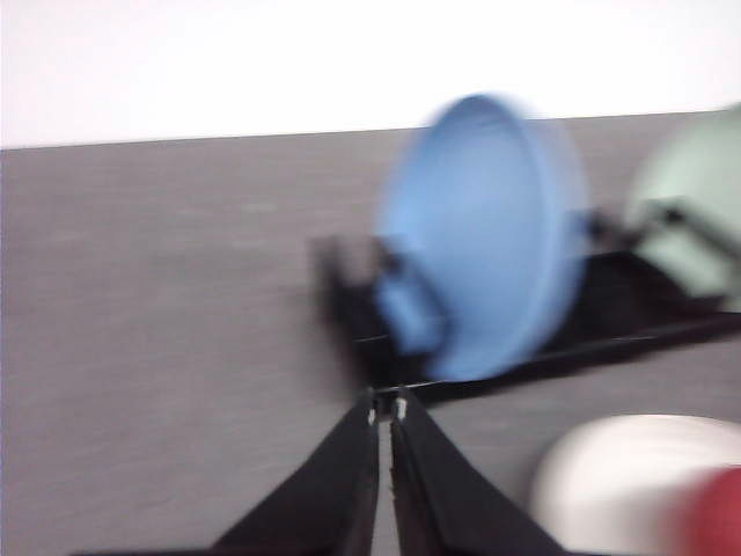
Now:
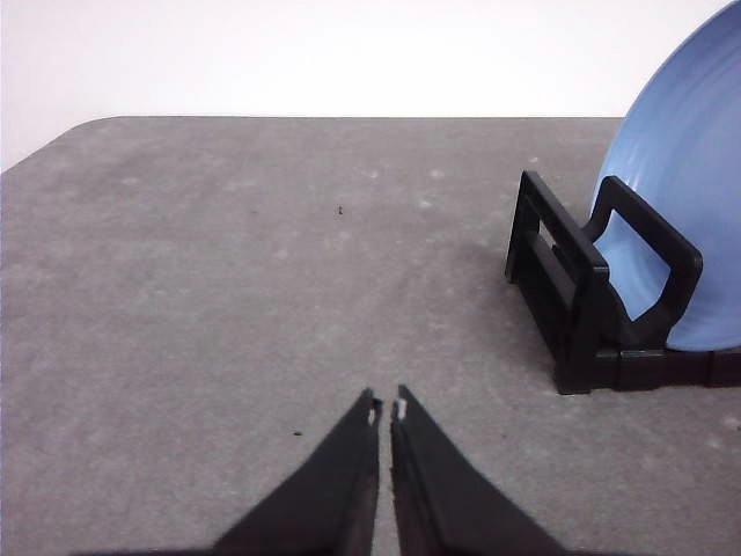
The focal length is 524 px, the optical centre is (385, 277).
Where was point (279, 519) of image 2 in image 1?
on the gripper
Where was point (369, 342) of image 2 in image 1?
[199, 405]
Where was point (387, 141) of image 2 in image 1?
[202, 170]
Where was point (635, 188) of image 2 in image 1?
[407, 235]
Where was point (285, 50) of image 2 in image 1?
[78, 80]
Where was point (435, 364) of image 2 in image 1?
[259, 416]
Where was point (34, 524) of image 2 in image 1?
out of view
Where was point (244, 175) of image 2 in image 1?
[53, 228]
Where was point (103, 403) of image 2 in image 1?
out of view
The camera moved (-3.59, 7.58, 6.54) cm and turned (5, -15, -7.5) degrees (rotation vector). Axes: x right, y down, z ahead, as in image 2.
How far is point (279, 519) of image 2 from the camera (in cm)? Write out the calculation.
In image 1: it moves with the camera, so can't triangulate
Depth ≈ 7.3 cm
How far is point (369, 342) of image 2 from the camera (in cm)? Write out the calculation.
In image 1: (199, 405)
Lens distortion: small
With the camera's turn undone = (199, 405) rotated by (-5, 15, 7.5) degrees = (323, 430)
Disparity in y = 430 - 342 = 88 px
Pixels from centre = 430 - 277 = 153 px
Depth = (focal length * move down - pixels from centre * move ahead) / disparity = (524 * 7.58 - 153 * 6.54) / 88 = (3971.92 - 1000.62) / 88 = 2971.3 / 88 = 33.8 cm
